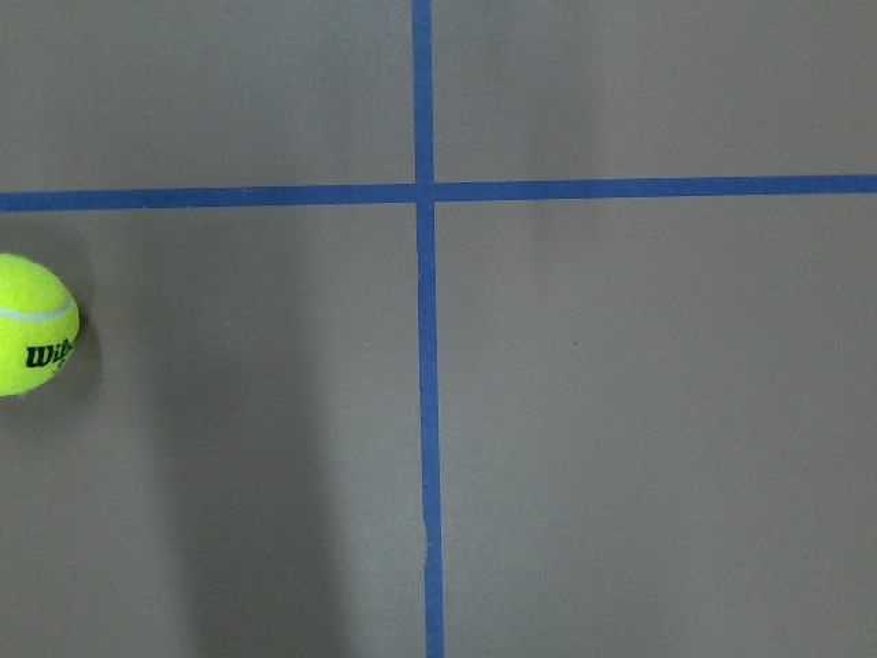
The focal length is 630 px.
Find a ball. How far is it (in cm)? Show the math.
Pixel: (37, 309)
Opposite edges: (39, 265), (39, 385)
Span in the image = 385 - 265 = 120 px
Physical span ~ 5.7 cm
Distance = focal length * physical span / span in the image = 630 * 5.7 / 120 = 29.9 cm
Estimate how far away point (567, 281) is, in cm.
34.6
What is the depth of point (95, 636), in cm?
35.2
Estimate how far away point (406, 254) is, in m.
0.341
